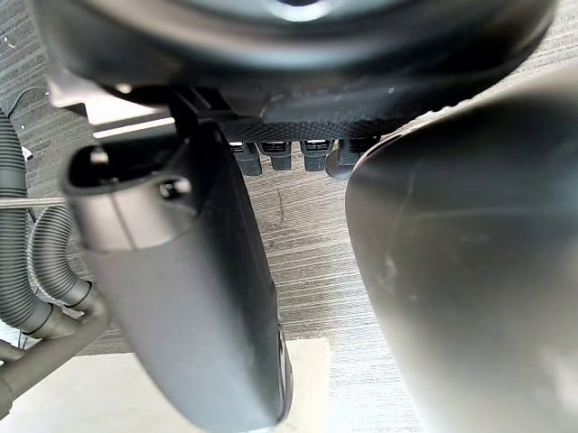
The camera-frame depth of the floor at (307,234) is 71.2 cm.
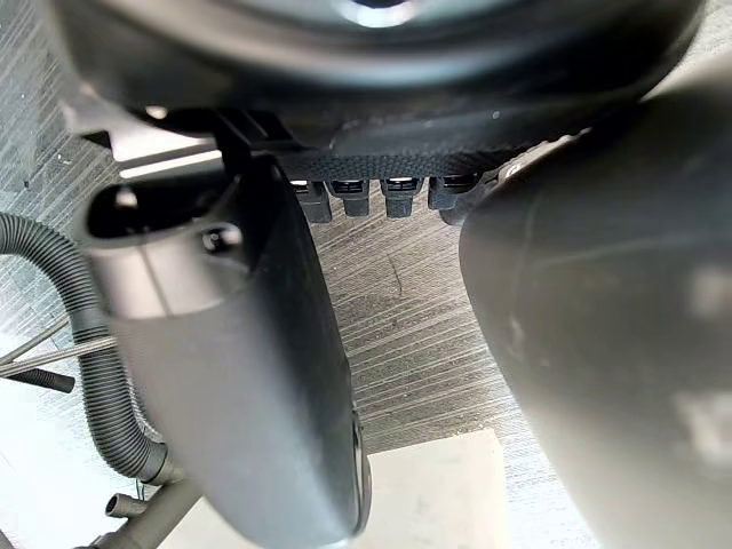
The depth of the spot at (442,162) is 7.9 cm.
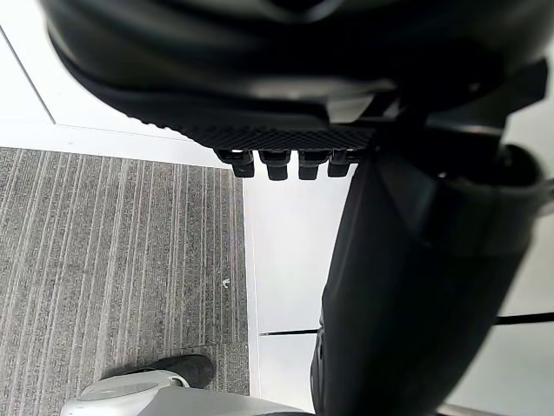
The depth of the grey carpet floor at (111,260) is 54.8 cm.
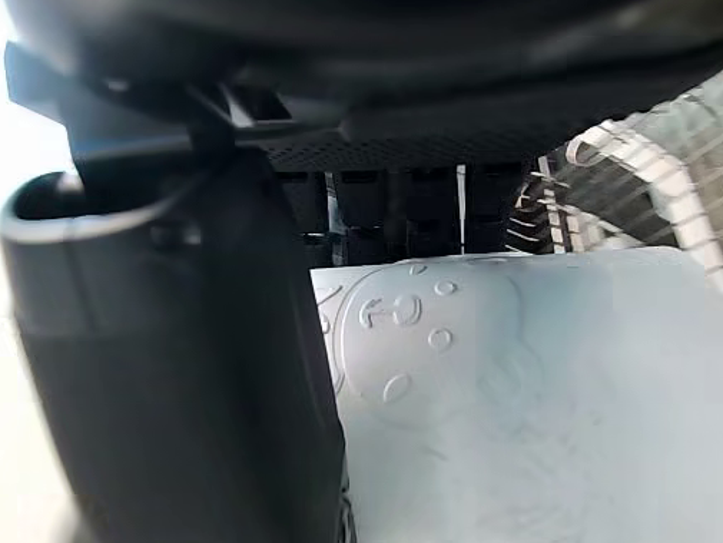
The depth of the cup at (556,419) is 7.3 cm.
